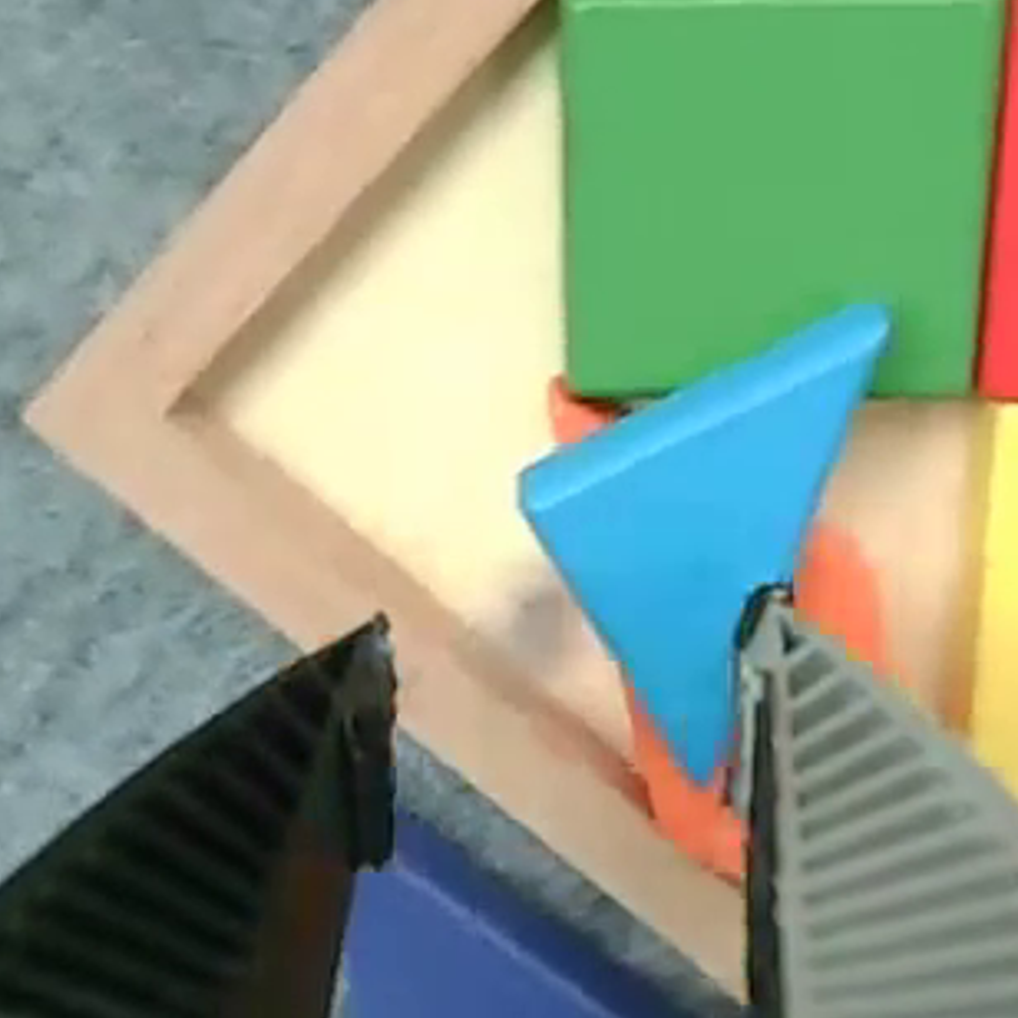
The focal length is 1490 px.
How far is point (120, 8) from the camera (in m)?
0.131
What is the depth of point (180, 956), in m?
0.091
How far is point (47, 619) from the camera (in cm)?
15.6
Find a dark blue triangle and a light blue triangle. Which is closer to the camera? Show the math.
Dark blue triangle: pixel (527, 1016), depth ≈ 16.0 cm
Light blue triangle: pixel (708, 523), depth ≈ 12.5 cm
Compare the depths: 12.5 < 16.0
Closer to the camera: light blue triangle
